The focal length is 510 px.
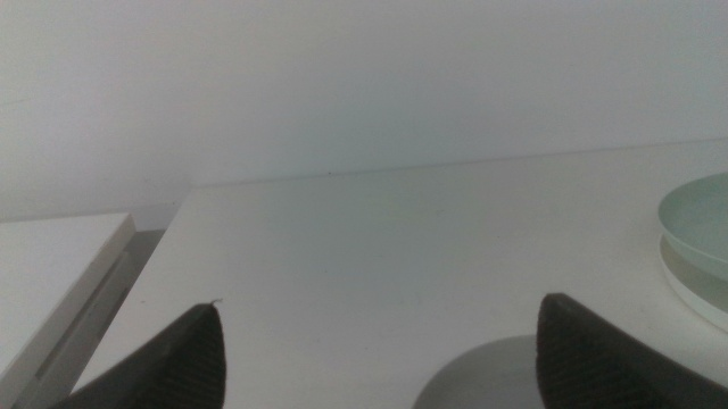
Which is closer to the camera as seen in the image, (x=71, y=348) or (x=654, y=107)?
(x=71, y=348)

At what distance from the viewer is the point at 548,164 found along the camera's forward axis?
24.68 inches

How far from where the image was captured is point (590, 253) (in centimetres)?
45.3

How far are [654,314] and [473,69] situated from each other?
0.332 metres

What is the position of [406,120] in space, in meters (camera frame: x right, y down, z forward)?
(0.052, -0.101, 0.622)

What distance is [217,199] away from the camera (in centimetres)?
62.4

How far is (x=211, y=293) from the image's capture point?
1.474 ft

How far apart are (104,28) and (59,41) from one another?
0.173 ft

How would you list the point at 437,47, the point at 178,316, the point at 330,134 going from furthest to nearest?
the point at 330,134
the point at 437,47
the point at 178,316

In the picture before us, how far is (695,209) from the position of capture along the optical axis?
19.23 inches

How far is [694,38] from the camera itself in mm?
590

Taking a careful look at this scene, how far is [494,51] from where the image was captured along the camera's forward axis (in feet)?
1.926

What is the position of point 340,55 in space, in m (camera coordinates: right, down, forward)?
(-0.026, -0.169, 0.582)

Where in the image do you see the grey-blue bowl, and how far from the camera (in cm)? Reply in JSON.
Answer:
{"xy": [484, 381], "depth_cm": 33.7}

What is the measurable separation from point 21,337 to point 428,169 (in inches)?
17.66

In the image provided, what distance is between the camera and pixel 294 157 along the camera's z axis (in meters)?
0.639

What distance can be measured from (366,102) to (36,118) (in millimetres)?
386

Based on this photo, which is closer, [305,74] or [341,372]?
[341,372]
